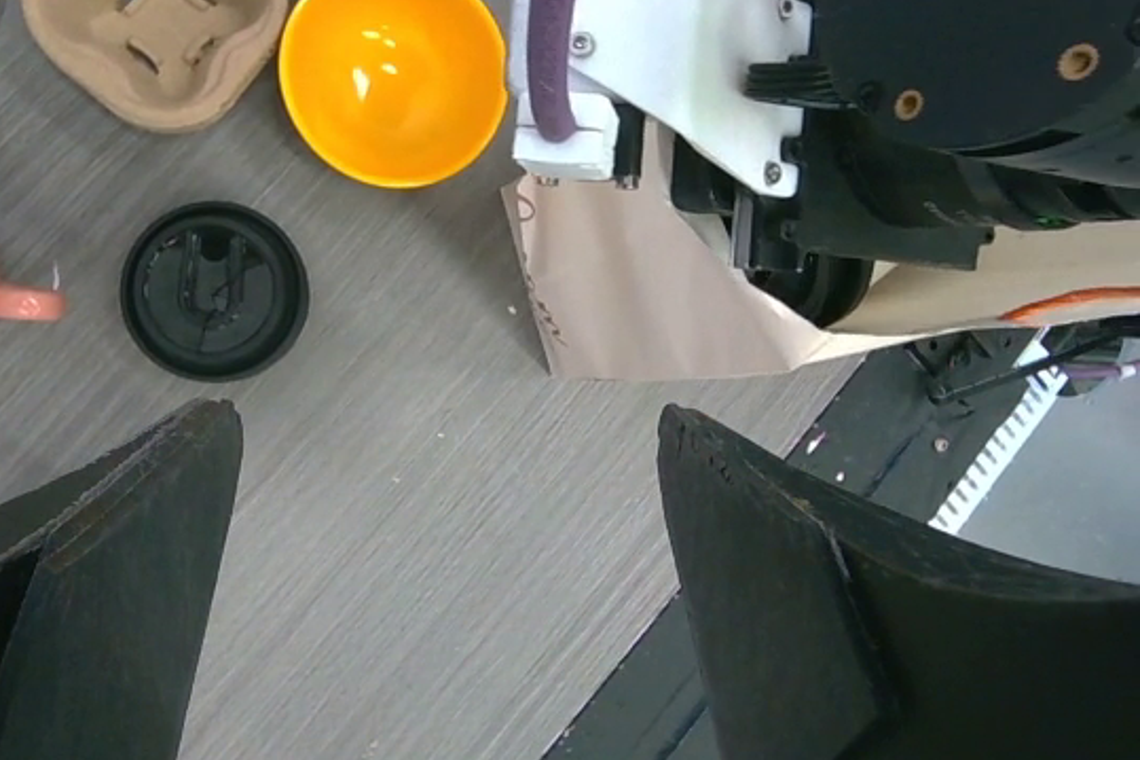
1. Rotate this picture by 180°. Which side is the pink handle on relative to the black lid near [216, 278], right or left? Format: JSON
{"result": "right"}
2. The black lid lands on which side, right or left, if the image is flipped side-to-side? Format: JSON
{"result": "right"}
